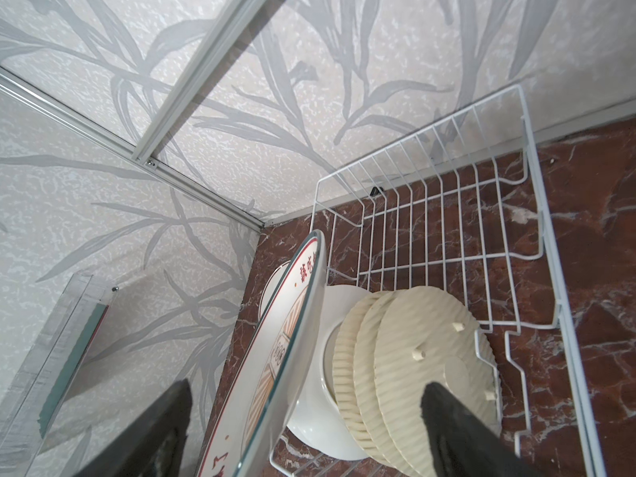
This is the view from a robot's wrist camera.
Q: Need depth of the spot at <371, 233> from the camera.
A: Approximately 0.549 m
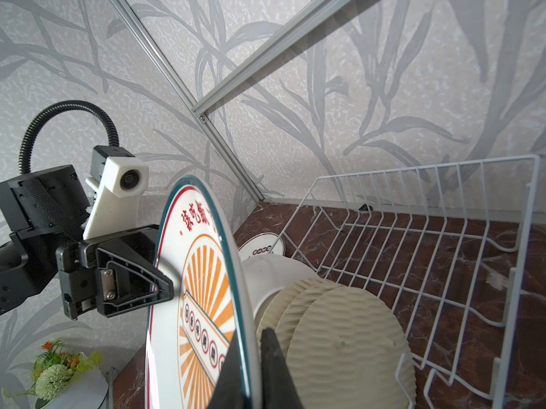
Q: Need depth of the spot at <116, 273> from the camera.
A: Approximately 0.195 m
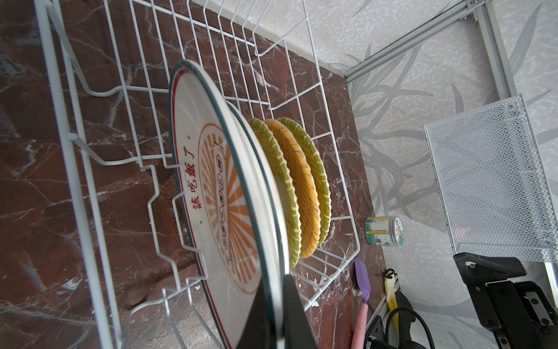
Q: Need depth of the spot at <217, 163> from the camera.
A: Approximately 0.131 m
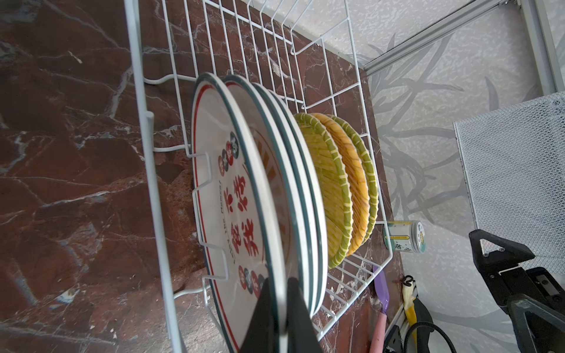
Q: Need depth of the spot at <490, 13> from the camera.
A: Approximately 0.519 m
